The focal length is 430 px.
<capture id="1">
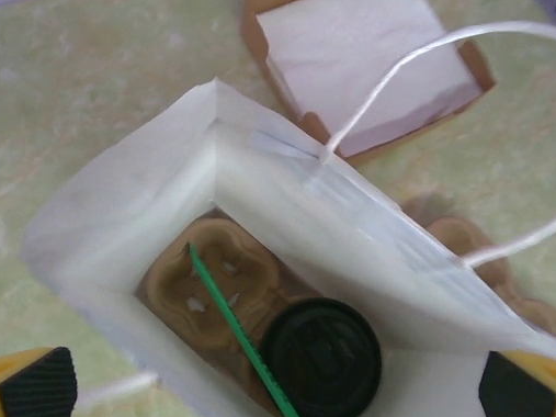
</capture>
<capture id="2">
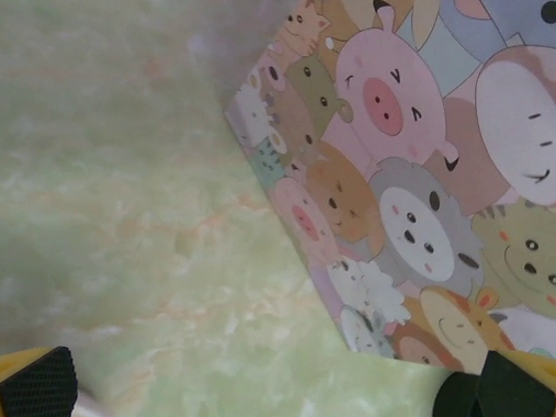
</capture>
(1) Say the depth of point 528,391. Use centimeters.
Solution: 7.7 cm
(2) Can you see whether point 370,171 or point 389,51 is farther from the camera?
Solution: point 370,171
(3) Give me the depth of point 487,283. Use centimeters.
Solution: 18.6 cm
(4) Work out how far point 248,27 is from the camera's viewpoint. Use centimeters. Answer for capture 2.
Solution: 35.4 cm
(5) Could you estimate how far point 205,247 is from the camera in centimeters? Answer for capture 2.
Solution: 30.6 cm
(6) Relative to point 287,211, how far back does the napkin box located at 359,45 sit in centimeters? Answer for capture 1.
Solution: 22.0 cm
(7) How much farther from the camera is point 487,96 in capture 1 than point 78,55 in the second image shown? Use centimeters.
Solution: 23.5 cm
